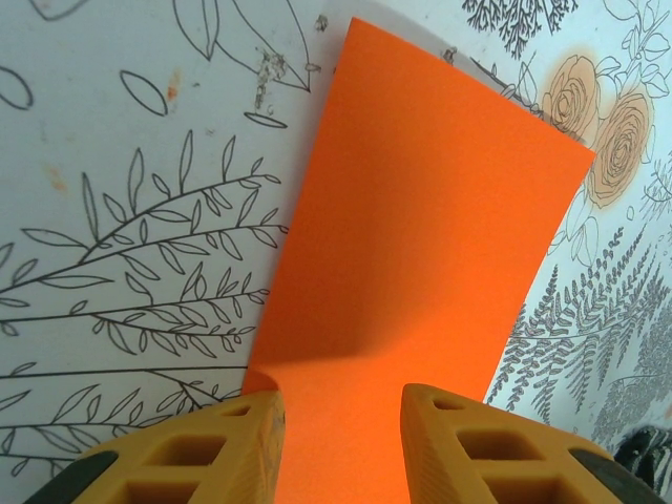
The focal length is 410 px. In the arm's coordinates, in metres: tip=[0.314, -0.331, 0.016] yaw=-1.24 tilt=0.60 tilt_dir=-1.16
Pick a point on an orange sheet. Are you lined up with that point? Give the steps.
Orange sheet: at (439, 189)
Where the gripper would land, going straight down: (325, 390)
Offset right in the image ≈ 0.031 m
Offset up in the image ≈ 0.044 m
Image right, in the arm's axes = (cos(yaw), sin(yaw)) = (cos(-1.24), sin(-1.24)) = (0.325, -0.946)
Image up, in the arm's axes = (-sin(yaw), cos(yaw)) = (0.946, 0.325)
Move = offset right * image right + offset up * image up = 0.031 * (0.325, -0.946) + 0.044 * (0.946, 0.325) = (0.052, -0.015) m
New position = tip + move = (0.314, -0.331) + (0.052, -0.015) = (0.366, -0.346) m
Length of the move = sqrt(0.052^2 + (-0.015)^2) = 0.054 m
Lined up (within 0.02 m)? 0.054 >= 0.02, so no
